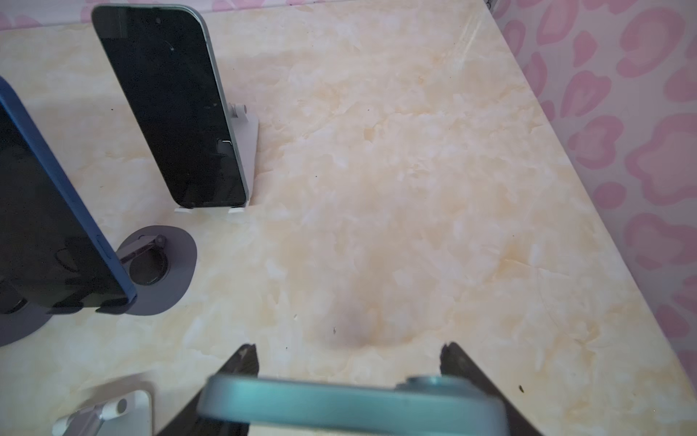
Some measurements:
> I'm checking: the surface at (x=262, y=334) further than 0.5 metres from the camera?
No.
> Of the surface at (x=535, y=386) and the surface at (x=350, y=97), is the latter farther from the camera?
Yes.
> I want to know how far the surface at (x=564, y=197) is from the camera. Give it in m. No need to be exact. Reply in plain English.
I'd estimate 0.29 metres.
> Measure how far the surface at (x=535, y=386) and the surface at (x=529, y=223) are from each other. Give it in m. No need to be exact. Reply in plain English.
Best guess: 0.15 metres.
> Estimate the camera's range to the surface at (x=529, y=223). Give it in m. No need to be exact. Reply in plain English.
Roughly 0.27 metres.
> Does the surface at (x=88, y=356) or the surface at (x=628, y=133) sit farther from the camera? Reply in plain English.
That would be the surface at (x=628, y=133).
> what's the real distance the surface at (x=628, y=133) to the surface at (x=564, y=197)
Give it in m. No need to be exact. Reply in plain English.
Around 0.11 metres, point to point.
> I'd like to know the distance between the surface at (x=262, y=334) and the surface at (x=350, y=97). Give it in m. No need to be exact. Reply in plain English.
I get 0.28 metres.
